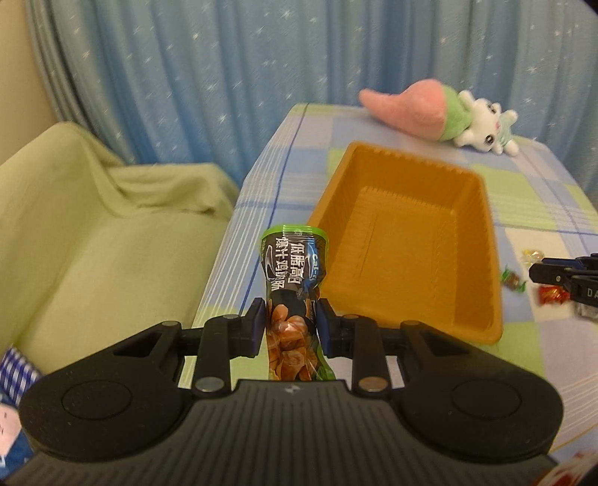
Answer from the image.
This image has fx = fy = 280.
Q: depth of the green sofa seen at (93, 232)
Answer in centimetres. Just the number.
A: 89.3
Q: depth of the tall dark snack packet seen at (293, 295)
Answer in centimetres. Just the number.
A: 14.6
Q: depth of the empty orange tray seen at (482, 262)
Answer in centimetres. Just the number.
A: 25.5
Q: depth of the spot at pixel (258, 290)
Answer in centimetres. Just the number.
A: 31.6
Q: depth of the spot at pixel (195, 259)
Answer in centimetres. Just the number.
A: 79.0
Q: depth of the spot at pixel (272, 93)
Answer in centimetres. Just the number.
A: 76.1
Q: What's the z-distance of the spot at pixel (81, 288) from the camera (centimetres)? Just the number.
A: 72.8
